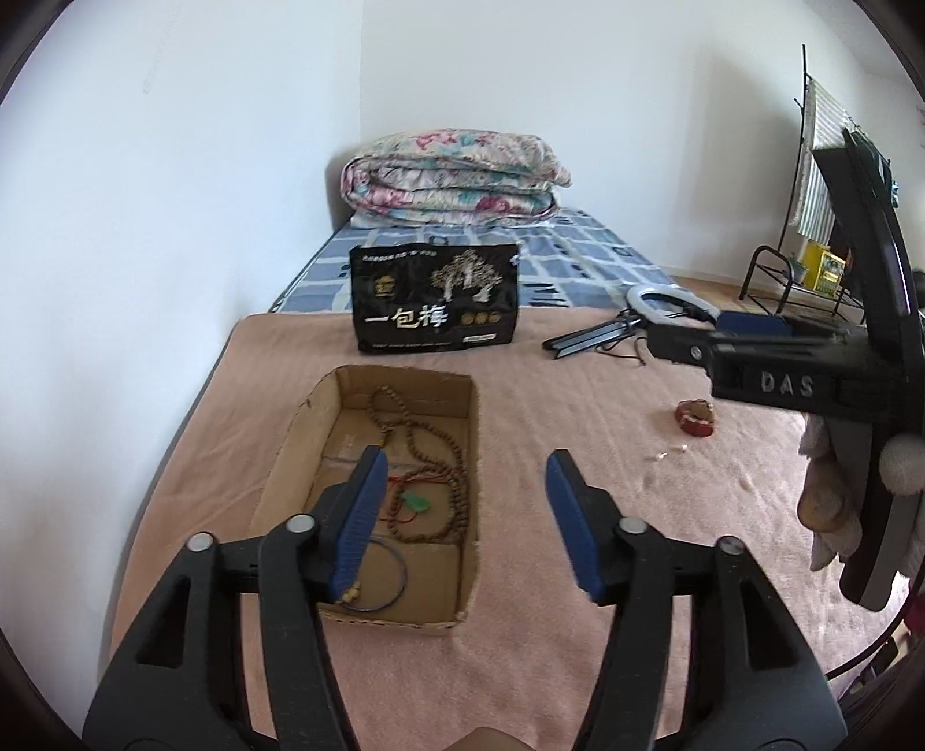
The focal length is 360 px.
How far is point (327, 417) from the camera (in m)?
0.37
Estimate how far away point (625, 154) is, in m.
1.36
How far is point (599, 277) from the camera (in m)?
0.83
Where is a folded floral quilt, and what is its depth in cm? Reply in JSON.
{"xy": [454, 179], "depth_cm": 101.6}
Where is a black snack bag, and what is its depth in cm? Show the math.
Location: (437, 307)
Edges: (351, 300), (518, 292)
Apparent size = √((518 − 351)² + (300 − 292)²) = 167 px
Physical size ≈ 23.2 cm
Depth = focal length × physical size / apparent size = 360 × 23.2 / 167 = 50.0 cm
